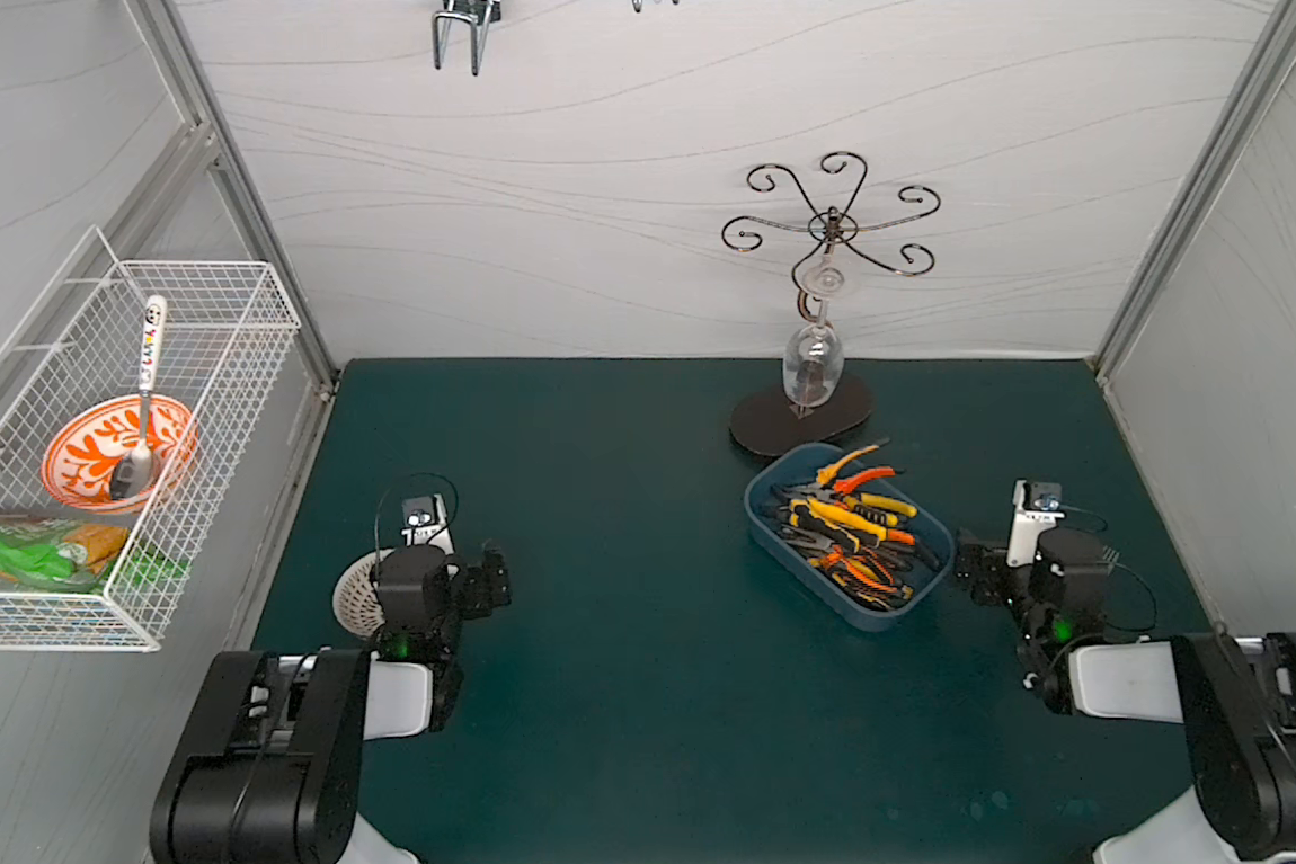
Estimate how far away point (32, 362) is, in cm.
68.7
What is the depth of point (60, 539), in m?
0.56
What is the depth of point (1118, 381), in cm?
127.7
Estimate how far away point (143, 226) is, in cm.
81.7
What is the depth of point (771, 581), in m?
1.02
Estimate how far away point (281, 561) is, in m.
1.03
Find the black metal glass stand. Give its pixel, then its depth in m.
(765, 428), 1.152 m
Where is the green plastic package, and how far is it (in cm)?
(92, 555), 57.0 cm
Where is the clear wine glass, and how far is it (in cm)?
(811, 362), 100.9 cm
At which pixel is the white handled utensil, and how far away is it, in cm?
(144, 457), 68.4 cm
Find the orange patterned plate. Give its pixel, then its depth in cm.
(79, 457), 68.5 cm
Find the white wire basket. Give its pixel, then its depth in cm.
(80, 482), 67.7 cm
